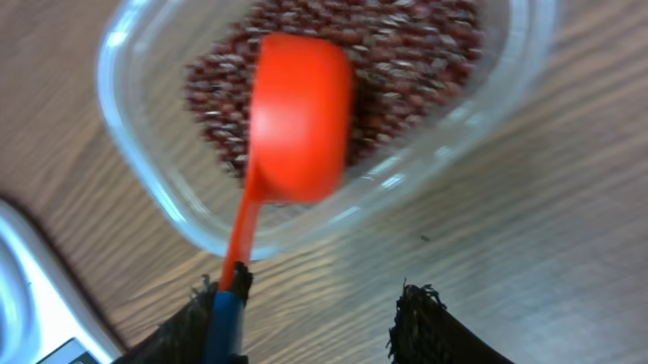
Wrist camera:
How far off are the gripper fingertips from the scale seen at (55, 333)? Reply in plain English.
Distance from the claw tips to the scale seen at (55, 333) is estimated at 10.8 inches.
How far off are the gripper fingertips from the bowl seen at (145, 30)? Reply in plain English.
Distance from the claw tips to the bowl seen at (145, 30) is estimated at 4.9 inches.
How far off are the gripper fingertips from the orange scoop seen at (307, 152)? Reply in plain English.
Distance from the claw tips to the orange scoop seen at (307, 152) is estimated at 1.9 inches.
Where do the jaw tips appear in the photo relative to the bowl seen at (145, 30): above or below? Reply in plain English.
In the photo, the jaw tips are below the bowl seen at (145, 30).
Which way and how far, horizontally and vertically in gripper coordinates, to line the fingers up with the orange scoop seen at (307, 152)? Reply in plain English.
The alignment correction needed for the orange scoop seen at (307, 152) in the end effector's frame is 0.2 inches left and 1.3 inches up.
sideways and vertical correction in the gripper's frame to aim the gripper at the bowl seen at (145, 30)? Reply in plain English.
In the tool frame, pointing the fingers straight at the bowl seen at (145, 30) calls for a shift of 2.8 inches left and 2.8 inches up.
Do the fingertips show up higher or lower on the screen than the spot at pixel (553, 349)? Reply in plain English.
The fingertips are higher in the image.
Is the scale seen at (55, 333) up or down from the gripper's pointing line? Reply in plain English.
To aim directly at the scale seen at (55, 333), the end effector must shift, in its own frame, down.
